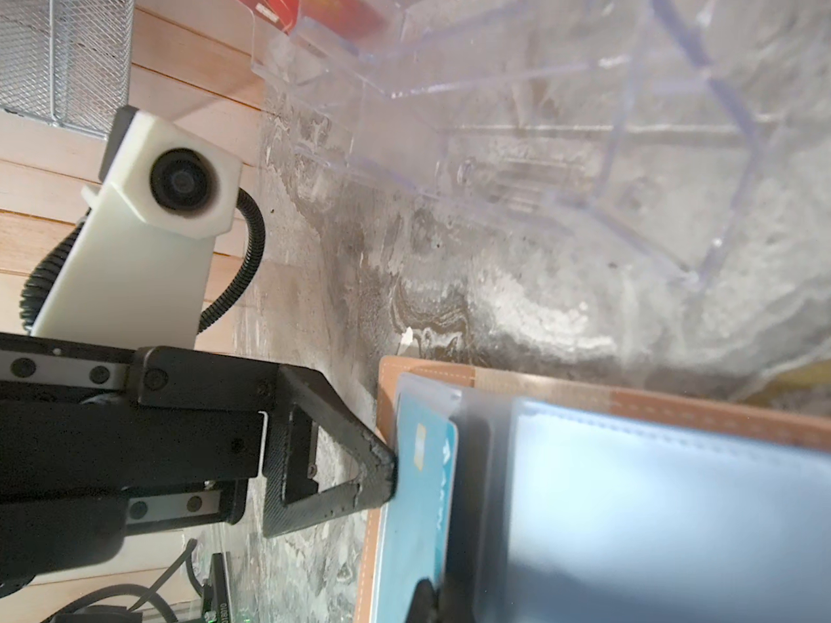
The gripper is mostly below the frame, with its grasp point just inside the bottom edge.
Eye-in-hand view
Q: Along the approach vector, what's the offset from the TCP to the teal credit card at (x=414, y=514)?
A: 28mm
